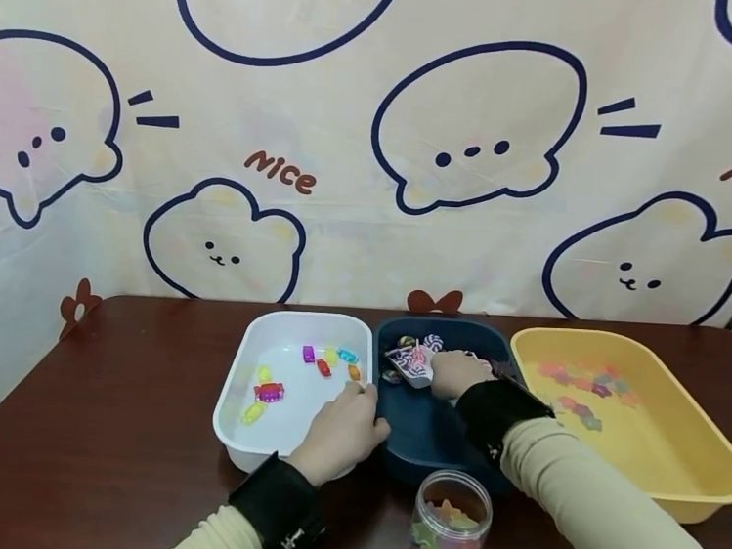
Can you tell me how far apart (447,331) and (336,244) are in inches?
8.95

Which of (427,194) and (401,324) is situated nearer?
(401,324)

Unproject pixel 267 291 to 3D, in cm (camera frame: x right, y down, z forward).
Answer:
(-16.4, 3.2, 76.4)

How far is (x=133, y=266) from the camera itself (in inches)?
29.15

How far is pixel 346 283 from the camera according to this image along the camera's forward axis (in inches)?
30.26

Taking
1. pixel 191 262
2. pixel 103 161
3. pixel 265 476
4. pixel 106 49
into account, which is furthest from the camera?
pixel 191 262

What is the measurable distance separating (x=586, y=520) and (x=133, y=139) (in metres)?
0.685

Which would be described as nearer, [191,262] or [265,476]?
[265,476]

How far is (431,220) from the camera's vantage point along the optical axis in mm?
736

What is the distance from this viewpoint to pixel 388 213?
28.64 inches

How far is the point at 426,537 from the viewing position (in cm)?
38.6

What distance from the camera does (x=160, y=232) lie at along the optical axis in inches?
28.21

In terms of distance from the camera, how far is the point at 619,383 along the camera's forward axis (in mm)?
635

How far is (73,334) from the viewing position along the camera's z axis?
2.247 ft

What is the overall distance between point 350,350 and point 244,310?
0.764ft

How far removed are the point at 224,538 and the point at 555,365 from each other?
1.622 feet

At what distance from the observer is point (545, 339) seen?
65.8 cm

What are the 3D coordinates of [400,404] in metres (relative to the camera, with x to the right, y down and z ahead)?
(0.042, 0.179, 0.593)

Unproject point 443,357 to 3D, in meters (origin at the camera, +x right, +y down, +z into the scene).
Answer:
(0.083, 0.098, 0.518)

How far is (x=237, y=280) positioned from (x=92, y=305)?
9.91 inches

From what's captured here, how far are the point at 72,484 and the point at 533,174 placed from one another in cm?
71.7

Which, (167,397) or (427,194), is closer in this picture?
(167,397)

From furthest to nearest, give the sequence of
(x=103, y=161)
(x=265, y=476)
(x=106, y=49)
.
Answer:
(x=103, y=161) > (x=106, y=49) > (x=265, y=476)
